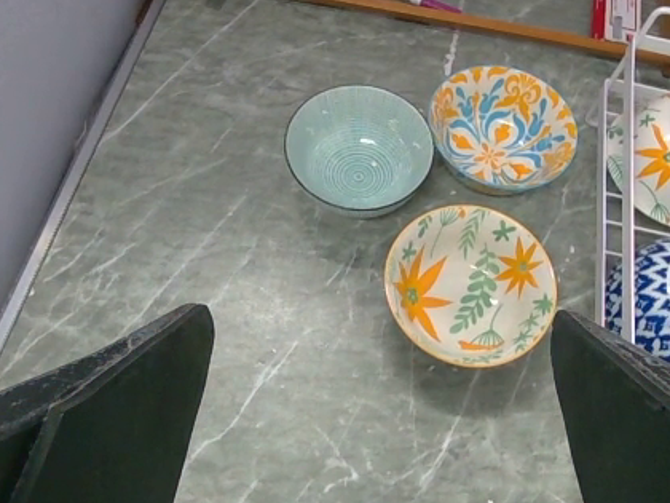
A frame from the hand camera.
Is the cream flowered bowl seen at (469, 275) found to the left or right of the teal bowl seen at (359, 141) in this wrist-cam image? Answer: Right.
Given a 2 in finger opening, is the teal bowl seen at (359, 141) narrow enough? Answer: No.
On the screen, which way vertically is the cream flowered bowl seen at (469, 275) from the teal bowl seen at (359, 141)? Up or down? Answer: Down.
